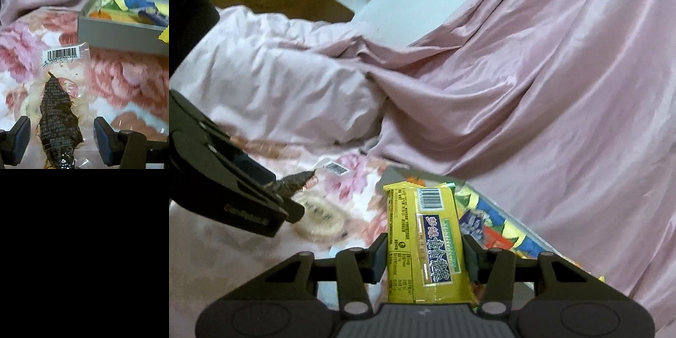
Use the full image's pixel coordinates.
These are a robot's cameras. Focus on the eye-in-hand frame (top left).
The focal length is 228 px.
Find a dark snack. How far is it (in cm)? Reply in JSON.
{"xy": [60, 126], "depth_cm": 14.7}
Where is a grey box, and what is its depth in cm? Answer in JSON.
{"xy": [117, 38], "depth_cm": 25.7}
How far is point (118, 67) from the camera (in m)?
0.297
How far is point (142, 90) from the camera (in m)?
0.284
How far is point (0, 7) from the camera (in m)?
0.436
